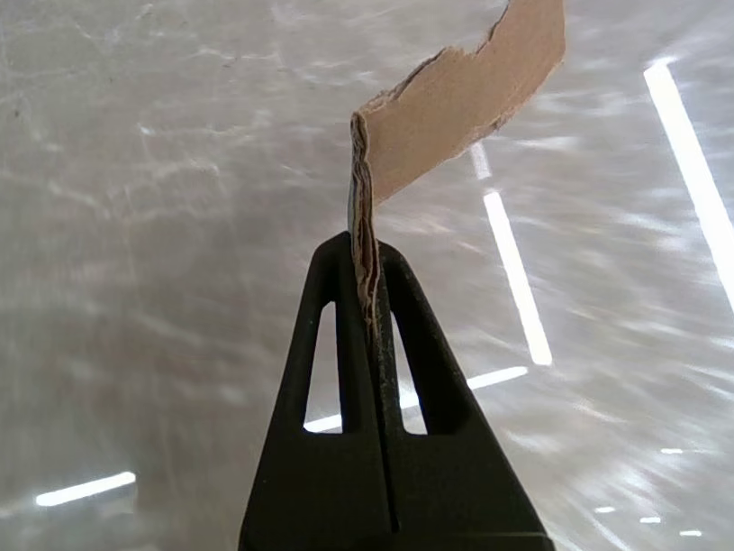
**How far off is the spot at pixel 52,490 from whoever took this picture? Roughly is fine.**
Roughly 17 centimeters

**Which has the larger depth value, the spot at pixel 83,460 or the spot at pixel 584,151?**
The spot at pixel 584,151

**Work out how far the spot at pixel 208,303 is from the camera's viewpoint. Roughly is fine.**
Roughly 20 centimeters

